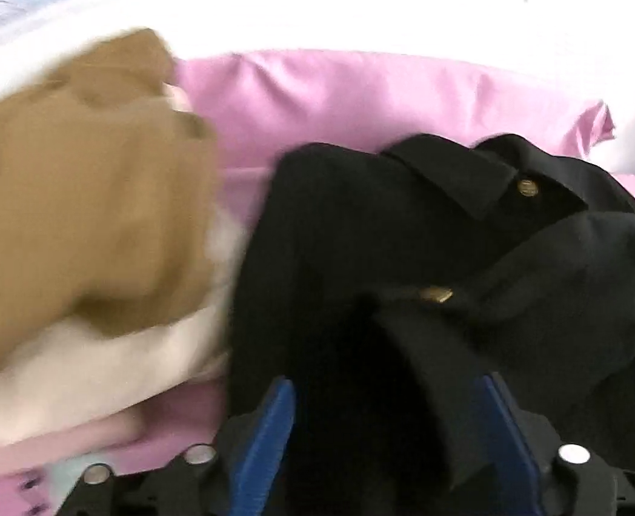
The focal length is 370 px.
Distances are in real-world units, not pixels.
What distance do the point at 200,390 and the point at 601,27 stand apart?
58.8 cm

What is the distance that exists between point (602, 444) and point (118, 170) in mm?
276

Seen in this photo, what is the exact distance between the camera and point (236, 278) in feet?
0.58

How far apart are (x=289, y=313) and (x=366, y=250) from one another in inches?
2.55

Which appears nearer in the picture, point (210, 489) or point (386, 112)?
point (210, 489)

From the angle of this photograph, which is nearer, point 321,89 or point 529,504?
point 529,504

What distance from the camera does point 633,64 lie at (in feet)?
1.19

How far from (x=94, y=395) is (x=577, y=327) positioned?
242 millimetres

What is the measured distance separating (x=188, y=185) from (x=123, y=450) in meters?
0.13

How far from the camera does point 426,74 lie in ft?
1.11

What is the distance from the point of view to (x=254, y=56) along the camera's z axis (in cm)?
28.8

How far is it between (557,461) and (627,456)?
0.582ft

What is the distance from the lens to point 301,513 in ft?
0.43

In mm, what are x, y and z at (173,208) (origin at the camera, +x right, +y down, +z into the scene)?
(-49, -17, 119)

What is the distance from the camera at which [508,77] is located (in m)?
0.36

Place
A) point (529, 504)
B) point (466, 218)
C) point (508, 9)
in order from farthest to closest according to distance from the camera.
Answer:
point (508, 9), point (466, 218), point (529, 504)

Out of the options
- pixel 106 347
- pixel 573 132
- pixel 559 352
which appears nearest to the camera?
pixel 106 347

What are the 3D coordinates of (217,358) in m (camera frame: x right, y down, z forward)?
(-0.047, 0.045, 0.163)

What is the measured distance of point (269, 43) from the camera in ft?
0.95

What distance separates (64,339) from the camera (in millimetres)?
120

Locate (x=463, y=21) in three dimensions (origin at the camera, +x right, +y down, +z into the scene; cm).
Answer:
(13.8, -25.2, 30.8)

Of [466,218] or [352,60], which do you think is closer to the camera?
[466,218]

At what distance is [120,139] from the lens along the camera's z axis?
0.384 ft
